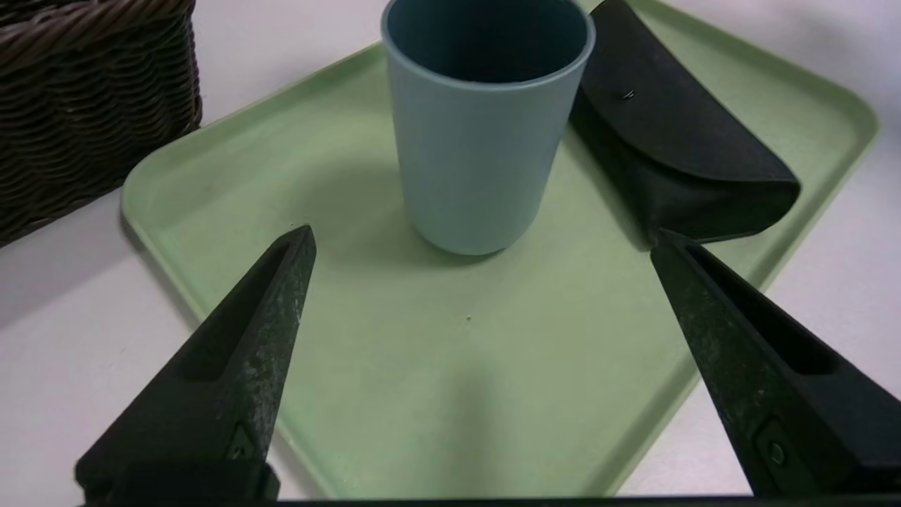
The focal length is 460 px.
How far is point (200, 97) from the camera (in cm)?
26.5
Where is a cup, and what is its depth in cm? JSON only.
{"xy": [486, 55], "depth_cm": 19.3}
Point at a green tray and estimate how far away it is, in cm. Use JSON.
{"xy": [493, 375], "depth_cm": 19.2}
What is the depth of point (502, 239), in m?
0.211
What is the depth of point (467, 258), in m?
0.224
